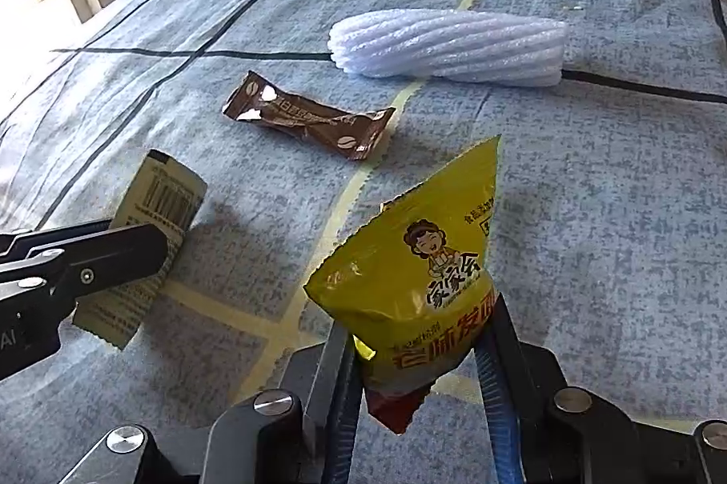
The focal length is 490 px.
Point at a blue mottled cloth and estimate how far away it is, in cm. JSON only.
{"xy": [644, 199], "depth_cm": 16.2}
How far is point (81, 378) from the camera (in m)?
0.142
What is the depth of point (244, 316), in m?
0.157
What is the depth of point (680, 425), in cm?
10.9
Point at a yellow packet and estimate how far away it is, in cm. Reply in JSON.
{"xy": [408, 282], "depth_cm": 9.0}
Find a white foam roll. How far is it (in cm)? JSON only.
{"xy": [421, 44], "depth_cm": 21.4}
